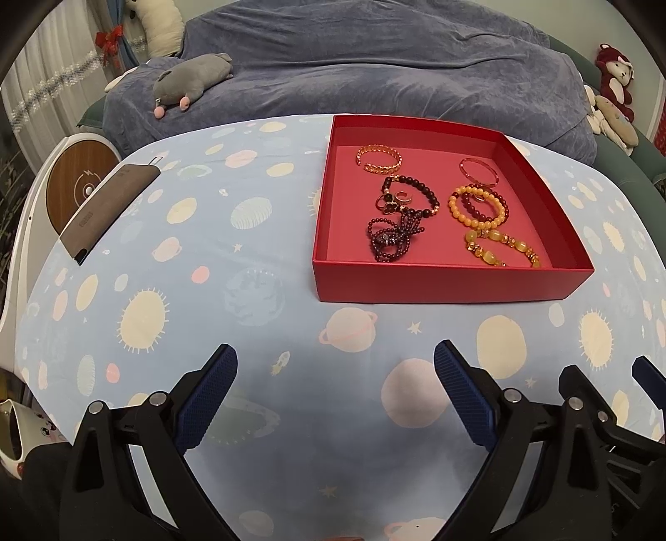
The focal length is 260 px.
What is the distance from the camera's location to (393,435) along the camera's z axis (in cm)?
13.4

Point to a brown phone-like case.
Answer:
(110, 213)

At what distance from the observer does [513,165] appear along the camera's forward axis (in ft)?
0.825

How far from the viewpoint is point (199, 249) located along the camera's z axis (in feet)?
0.760

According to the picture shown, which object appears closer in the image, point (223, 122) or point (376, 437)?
point (376, 437)

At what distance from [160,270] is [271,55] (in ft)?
4.086

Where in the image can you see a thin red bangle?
[479, 172]

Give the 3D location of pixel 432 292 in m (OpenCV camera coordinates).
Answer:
(0.069, 0.015, 0.169)

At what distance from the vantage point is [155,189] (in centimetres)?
31.1

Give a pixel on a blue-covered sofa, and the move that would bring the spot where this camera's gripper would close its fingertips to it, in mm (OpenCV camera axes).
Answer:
(353,70), offset (75, -782, 611)

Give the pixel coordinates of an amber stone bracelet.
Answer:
[500, 250]

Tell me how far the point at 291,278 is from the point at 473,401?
163 mm

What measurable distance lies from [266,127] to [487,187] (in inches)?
14.05

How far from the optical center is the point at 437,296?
0.173m

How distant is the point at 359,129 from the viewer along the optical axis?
297mm

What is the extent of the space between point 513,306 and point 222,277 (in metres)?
0.255

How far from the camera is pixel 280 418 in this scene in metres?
0.146

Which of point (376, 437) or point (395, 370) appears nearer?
point (376, 437)

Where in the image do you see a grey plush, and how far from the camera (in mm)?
(190,81), 681 mm

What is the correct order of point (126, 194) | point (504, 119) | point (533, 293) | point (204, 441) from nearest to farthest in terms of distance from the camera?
1. point (204, 441)
2. point (533, 293)
3. point (126, 194)
4. point (504, 119)

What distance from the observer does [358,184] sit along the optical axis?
0.876 feet

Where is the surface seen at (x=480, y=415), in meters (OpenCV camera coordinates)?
(0.049, 0.048, 0.065)

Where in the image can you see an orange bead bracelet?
(473, 205)
